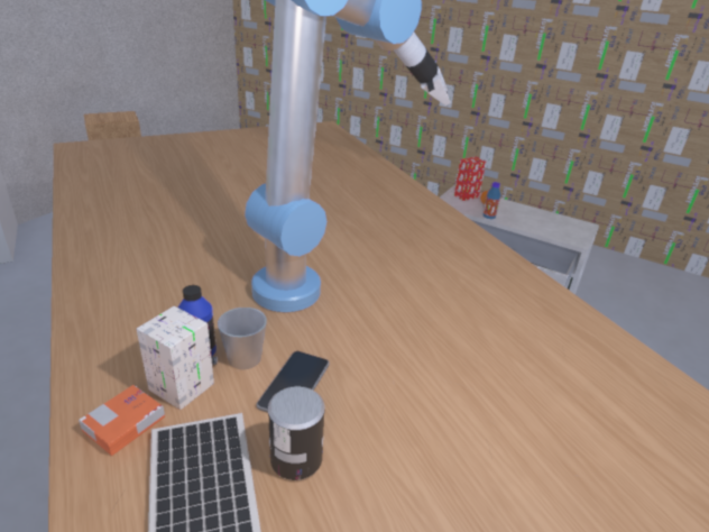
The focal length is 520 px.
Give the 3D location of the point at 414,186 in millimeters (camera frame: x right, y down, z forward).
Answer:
(187, -245, 1609)

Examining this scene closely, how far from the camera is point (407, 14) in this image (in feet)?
3.02

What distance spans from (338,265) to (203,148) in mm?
864

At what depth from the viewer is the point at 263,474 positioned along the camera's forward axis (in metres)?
0.71

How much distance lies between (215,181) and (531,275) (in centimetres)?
93.9

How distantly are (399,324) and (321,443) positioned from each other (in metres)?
0.36

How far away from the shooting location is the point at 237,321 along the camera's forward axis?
0.90 meters

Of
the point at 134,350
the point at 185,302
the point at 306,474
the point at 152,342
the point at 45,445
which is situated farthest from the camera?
the point at 45,445

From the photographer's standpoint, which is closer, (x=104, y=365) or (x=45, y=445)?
(x=104, y=365)

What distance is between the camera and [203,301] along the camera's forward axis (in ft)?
2.83

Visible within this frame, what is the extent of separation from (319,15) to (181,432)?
0.65 meters

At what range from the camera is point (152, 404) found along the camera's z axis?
0.78 metres

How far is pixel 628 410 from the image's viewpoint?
0.86 m

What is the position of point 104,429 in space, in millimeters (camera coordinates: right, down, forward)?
(-353, 231, 733)

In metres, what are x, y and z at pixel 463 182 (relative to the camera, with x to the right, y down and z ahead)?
(0.482, -0.368, 2.283)

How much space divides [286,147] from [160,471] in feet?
1.76

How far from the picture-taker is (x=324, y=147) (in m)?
1.87

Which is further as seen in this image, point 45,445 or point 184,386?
point 45,445

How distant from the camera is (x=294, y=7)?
2.583ft

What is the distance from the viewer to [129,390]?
2.617ft

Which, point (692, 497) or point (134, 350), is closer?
point (692, 497)

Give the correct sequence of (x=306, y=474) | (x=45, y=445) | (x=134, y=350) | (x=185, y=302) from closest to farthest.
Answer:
(x=306, y=474) < (x=185, y=302) < (x=134, y=350) < (x=45, y=445)

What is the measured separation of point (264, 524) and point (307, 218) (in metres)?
0.51
